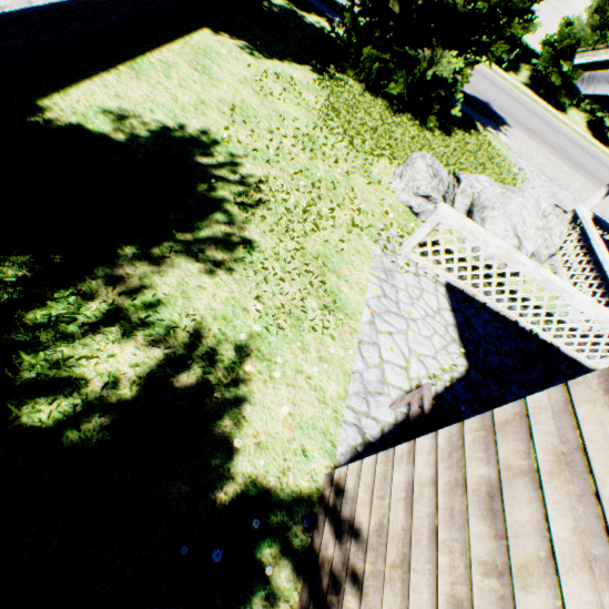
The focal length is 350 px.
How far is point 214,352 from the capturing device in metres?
3.83

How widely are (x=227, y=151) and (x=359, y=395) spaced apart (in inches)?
179

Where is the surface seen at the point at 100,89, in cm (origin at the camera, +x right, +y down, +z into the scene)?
(-317, -334, 542)

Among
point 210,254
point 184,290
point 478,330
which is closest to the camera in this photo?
point 184,290

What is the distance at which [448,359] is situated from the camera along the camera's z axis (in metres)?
5.68

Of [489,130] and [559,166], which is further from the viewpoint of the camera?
[559,166]

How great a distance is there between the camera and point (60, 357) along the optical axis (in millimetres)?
3157

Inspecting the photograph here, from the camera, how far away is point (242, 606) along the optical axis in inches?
110

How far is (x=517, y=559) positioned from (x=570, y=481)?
0.43 m

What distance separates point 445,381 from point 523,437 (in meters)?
3.59

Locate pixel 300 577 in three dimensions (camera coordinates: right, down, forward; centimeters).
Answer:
(-4, 240, 310)

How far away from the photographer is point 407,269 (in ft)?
21.6

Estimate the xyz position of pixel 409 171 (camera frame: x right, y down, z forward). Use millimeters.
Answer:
(2332, -2968, 8041)

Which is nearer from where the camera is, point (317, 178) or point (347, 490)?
point (347, 490)

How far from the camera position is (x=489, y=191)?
796cm

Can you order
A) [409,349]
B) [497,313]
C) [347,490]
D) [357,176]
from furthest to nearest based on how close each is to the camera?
[357,176], [497,313], [409,349], [347,490]

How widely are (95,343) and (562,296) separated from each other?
7.46 meters

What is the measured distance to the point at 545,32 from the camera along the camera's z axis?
106ft

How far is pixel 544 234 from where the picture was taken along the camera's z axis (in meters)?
7.33

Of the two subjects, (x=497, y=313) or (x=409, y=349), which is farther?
(x=497, y=313)

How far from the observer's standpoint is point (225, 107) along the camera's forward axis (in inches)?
267

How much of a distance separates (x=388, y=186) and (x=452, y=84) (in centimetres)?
560

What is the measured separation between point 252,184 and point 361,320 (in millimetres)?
2842
